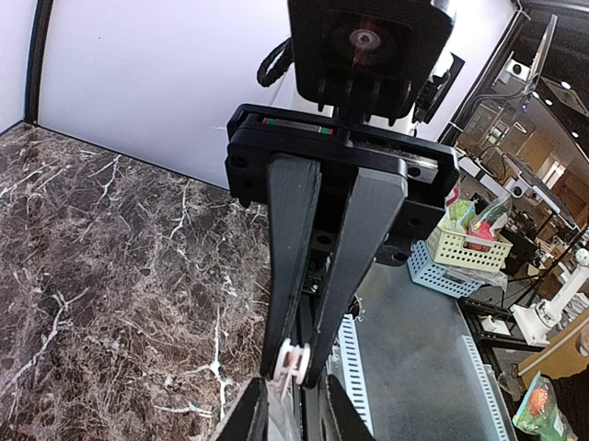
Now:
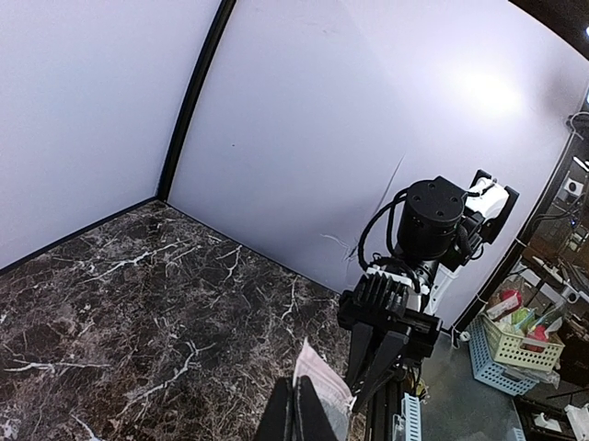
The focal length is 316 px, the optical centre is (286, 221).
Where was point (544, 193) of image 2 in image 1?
[484, 71]
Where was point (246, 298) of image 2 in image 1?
[124, 219]
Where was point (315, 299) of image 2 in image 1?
[212, 206]
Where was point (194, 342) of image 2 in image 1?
[62, 292]
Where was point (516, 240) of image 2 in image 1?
[451, 124]
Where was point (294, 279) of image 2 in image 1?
[186, 185]
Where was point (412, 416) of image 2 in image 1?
[348, 340]
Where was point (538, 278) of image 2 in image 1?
[478, 168]
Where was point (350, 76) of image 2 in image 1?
out of view
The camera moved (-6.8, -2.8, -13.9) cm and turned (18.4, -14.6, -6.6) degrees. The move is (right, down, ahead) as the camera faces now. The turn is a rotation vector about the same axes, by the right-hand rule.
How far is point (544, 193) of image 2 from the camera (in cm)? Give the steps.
In image 1: (484, 71)
Lens distortion: too large to triangulate
Estimated depth: about 65.5 cm
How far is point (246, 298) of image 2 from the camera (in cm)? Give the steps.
In image 1: (124, 219)
Lens distortion: too large to triangulate
Estimated depth: about 67.4 cm
